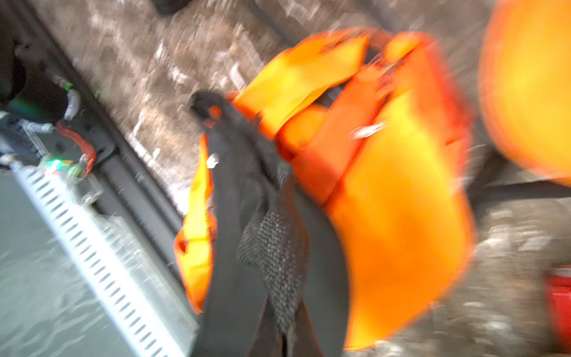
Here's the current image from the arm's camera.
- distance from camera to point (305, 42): 0.263 meters
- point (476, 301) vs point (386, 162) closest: point (386, 162)
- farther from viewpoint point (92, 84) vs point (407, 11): point (407, 11)
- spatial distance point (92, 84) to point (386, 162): 0.435 meters
